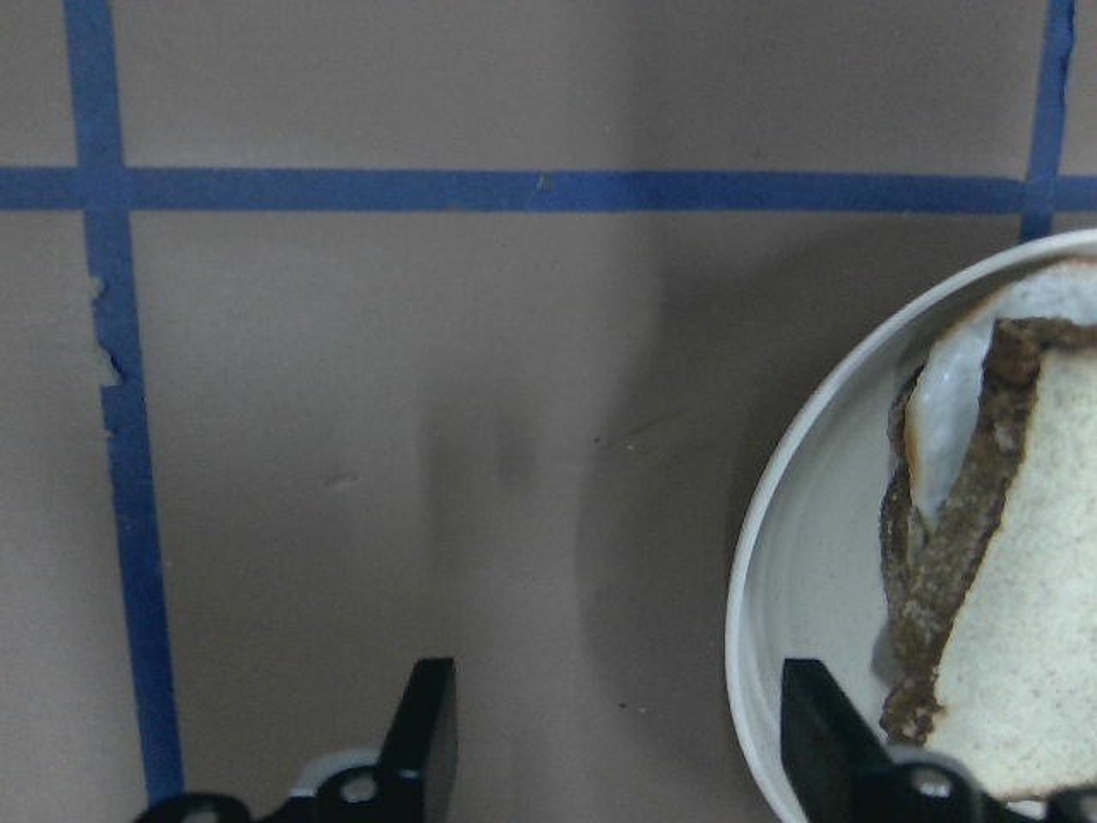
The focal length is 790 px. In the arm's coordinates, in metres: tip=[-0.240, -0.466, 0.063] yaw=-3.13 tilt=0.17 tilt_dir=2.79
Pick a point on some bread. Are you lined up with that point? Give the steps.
Bread: pixel (988, 578)
Spot straight below the gripper: (564, 585)
Error right in the picture ≈ 0.092 m
Error up in the picture ≈ 0.013 m
Picture right, in the arm's axes = (cos(yaw), sin(yaw)) = (cos(-3.13), sin(-3.13)) = (-1.000, -0.012)
Picture up, in the arm's axes = (-sin(yaw), cos(yaw)) = (0.012, -1.000)
Move = error right × picture right + error up × picture up = 0.092 × (-1.000, -0.012) + 0.013 × (0.012, -1.000) = (-0.092, -0.014) m
Target = tip + move = (-0.240, -0.466) + (-0.092, -0.014) = (-0.332, -0.480) m
Distance to move = √((-0.092)² + (-0.014)²) = 0.093 m
Lined up (within 0.02 m)? 0.093 ≥ 0.02, so no
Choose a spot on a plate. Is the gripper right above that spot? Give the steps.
Plate: pixel (806, 595)
Spot straight below the gripper: (564, 585)
Error right in the picture ≈ 0.068 m
Error up in the picture ≈ -0.006 m
Picture right, in the arm's axes = (cos(yaw), sin(yaw)) = (cos(-3.13), sin(-3.13)) = (-1.000, -0.012)
Picture up, in the arm's axes = (-sin(yaw), cos(yaw)) = (0.012, -1.000)
Move = error right × picture right + error up × picture up = 0.068 × (-1.000, -0.012) + (-0.006) × (0.012, -1.000) = (-0.068, 0.005) m
Target = tip + move = (-0.240, -0.466) + (-0.068, 0.005) = (-0.308, -0.461) m
Distance to move = √((-0.068)² + 0.005²) = 0.068 m
Lined up (within 0.02 m)? 0.068 ≥ 0.02, so no
